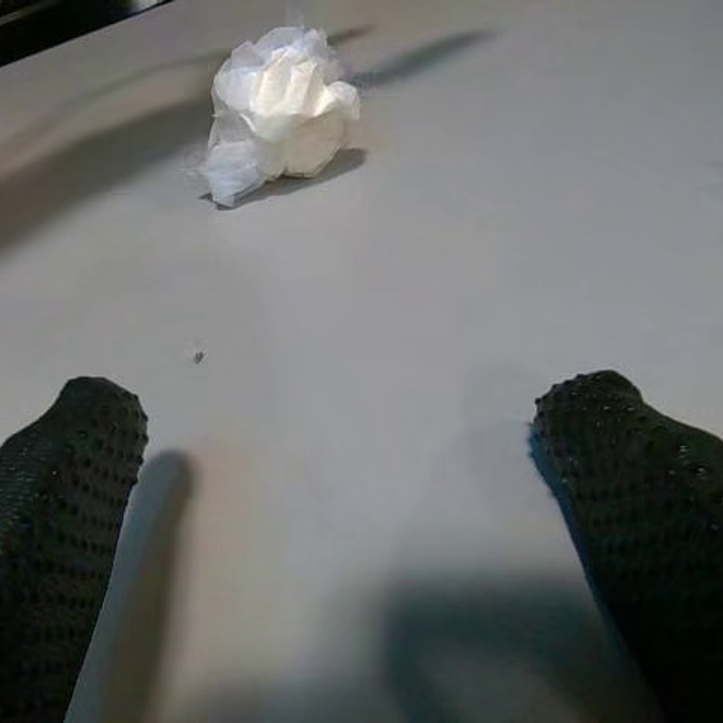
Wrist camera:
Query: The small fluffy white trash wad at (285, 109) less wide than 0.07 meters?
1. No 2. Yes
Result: 2.
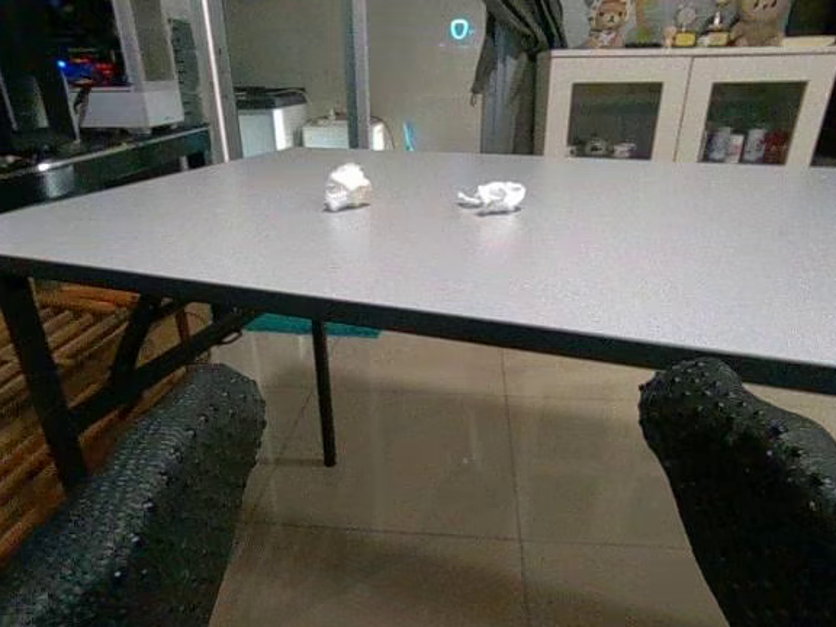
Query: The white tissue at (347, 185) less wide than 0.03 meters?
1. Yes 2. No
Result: 2.
